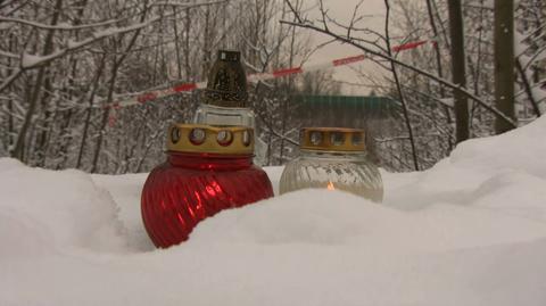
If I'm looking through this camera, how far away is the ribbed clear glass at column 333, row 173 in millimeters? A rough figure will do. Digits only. 818
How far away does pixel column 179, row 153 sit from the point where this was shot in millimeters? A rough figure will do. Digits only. 778
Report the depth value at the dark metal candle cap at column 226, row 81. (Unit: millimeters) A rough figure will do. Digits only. 876
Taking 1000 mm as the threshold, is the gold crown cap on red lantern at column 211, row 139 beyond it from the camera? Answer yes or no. No
